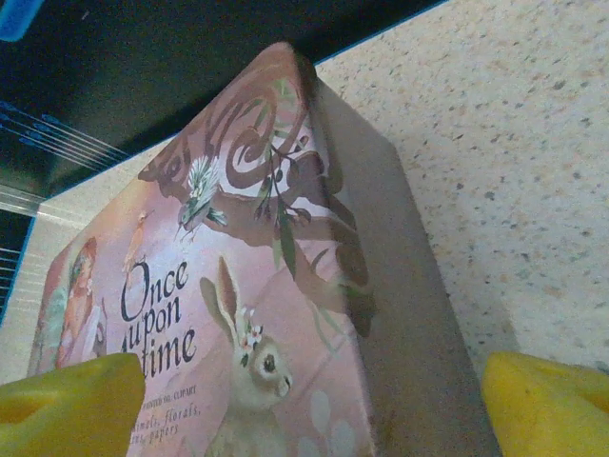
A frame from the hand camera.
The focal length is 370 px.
Quick sanity check: point (295,116) more than 27 centimeters out from the camera? Write 1 for yes and 0 for no.
0

Measured from the camera, is point (225,331) farther than point (427,251)? Write 1 for yes and 0 for no.
0

Between point (55,62) and point (579,361), which is nearer the lens?
Point (579,361).

How far back from the lens is point (30,159)?
56.2 centimeters.

How far is point (469,327) from where the picture was taken?
15.1 centimeters.

